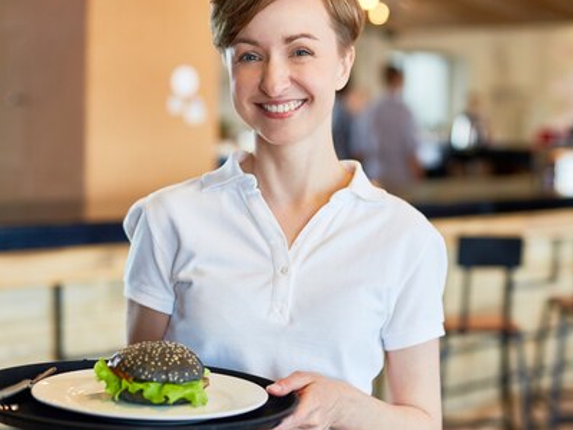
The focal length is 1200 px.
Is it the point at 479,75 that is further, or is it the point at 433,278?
the point at 479,75

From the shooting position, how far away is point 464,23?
20.0 metres

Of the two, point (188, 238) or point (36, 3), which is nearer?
point (188, 238)

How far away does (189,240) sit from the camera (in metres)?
1.58

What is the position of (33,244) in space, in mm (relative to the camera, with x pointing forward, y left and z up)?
(3954, 835, -97)

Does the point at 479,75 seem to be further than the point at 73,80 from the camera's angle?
Yes

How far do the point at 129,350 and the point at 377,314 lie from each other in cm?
32

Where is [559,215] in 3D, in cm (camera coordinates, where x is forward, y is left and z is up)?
(633, -144, 0)

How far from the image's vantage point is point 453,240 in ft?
18.5

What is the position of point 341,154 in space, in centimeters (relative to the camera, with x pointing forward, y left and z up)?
(907, -42, 46)

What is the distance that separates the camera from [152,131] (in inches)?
264

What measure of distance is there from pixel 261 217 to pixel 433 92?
22.6m

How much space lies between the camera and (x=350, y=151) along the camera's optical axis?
914 centimetres

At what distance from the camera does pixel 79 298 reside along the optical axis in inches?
168

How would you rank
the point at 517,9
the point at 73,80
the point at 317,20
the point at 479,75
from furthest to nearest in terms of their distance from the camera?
the point at 479,75, the point at 517,9, the point at 73,80, the point at 317,20

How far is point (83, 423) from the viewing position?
4.09ft

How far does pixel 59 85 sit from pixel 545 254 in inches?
110

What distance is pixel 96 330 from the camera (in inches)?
170

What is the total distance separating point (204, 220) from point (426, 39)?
71.6ft

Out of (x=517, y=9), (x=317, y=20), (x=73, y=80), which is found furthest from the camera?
(x=517, y=9)

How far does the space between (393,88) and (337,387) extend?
7.30 m

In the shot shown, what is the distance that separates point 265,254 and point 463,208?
4142 mm

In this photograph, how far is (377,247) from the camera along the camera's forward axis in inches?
60.8
